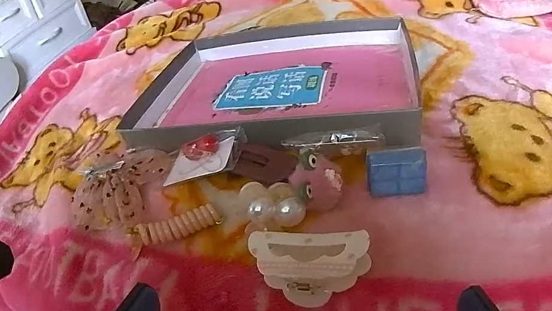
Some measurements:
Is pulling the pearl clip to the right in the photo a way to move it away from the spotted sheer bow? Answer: yes
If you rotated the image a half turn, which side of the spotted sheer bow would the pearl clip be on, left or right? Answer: left
